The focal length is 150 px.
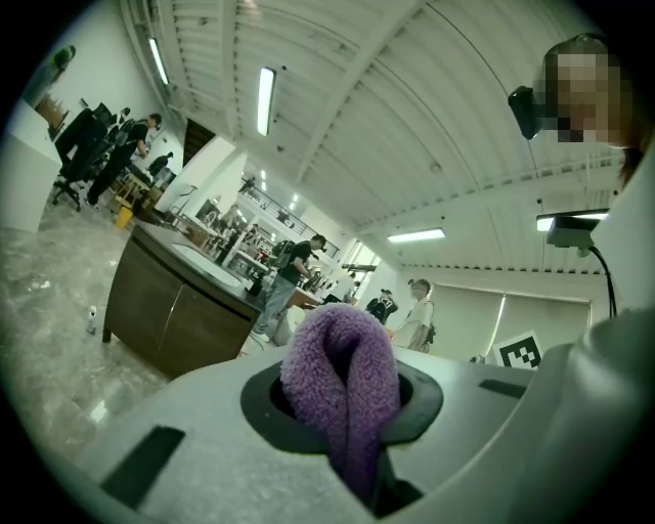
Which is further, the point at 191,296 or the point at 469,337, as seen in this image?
the point at 469,337

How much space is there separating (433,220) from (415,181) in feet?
2.741

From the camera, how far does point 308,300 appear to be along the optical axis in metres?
3.272

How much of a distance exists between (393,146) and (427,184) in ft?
2.319

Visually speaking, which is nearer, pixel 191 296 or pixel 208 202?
pixel 191 296

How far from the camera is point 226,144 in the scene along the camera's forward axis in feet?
9.784

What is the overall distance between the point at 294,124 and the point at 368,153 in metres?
1.340

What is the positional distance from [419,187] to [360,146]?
1037mm

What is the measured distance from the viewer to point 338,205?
3.677 m

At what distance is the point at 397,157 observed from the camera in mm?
1749

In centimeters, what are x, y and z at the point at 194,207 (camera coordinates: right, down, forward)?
(-291.5, -115.4, 248.9)

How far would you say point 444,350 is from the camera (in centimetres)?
259.1

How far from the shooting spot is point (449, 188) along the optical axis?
1683 mm

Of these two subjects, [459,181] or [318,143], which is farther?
[318,143]

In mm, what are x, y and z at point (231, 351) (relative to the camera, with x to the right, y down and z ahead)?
(-514, 447, 629)

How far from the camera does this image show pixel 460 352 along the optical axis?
2.306 meters

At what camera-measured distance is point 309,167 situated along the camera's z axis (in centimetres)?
286.7

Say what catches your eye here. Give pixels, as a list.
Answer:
- purple cloth (344, 379)
